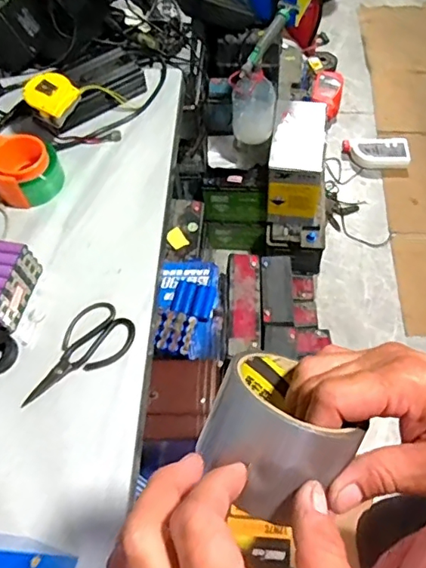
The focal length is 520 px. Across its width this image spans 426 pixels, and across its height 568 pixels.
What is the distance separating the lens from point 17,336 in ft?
2.437

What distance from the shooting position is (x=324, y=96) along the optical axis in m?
1.880

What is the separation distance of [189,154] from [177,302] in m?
0.475

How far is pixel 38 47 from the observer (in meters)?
1.000

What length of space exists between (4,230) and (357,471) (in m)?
0.698

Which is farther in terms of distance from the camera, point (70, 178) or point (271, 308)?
point (271, 308)

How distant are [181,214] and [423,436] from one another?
0.892 m

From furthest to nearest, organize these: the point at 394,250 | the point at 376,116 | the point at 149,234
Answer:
1. the point at 376,116
2. the point at 394,250
3. the point at 149,234

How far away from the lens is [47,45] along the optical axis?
40.64 inches

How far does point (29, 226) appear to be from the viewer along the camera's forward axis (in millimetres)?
830

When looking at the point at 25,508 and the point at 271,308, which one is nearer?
the point at 25,508

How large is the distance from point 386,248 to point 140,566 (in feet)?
4.925

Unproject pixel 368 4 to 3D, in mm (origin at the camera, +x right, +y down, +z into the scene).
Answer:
(691, -1248, 2189)

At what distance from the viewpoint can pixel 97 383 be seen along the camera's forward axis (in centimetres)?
70.0

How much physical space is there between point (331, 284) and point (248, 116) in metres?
0.581

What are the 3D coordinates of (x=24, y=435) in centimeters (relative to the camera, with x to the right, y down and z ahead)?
(-23.1, 18.6, 67.2)

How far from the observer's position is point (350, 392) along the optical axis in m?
0.281

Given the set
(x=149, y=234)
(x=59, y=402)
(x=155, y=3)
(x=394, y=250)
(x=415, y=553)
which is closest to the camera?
(x=415, y=553)

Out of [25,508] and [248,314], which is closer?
[25,508]

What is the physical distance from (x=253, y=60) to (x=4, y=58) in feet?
1.627

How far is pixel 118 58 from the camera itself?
930 mm

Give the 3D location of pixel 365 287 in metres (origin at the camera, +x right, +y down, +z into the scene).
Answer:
(0.460, 0.010, 1.534)

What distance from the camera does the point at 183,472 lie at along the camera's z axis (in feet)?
0.934
